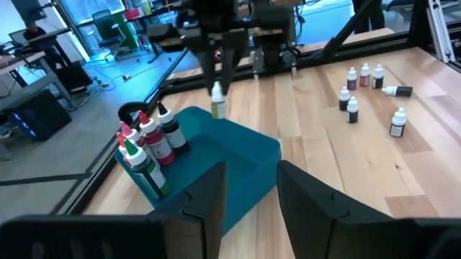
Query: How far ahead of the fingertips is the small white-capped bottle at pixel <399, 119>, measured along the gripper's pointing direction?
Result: Around 24.2 centimeters to go.
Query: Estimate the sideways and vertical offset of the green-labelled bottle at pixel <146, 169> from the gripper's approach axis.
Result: The in-plane displacement from the gripper axis to the green-labelled bottle at pixel <146, 169> amounts to 14.2 centimeters to the left and 12.1 centimeters down.
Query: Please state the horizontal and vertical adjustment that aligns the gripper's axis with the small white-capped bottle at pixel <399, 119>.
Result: The alignment correction needed for the small white-capped bottle at pixel <399, 119> in the tool frame is 24.4 centimeters to the right and 4.7 centimeters down.
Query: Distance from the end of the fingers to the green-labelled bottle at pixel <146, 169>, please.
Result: Around 28.7 centimeters to the green-labelled bottle at pixel <146, 169>.
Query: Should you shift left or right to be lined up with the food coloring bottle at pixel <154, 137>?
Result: Left, no doubt.
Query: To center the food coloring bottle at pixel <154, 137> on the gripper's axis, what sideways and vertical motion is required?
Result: Aligning the claw with the food coloring bottle at pixel <154, 137> in the gripper frame takes 15.2 centimeters to the left and 9.8 centimeters down.
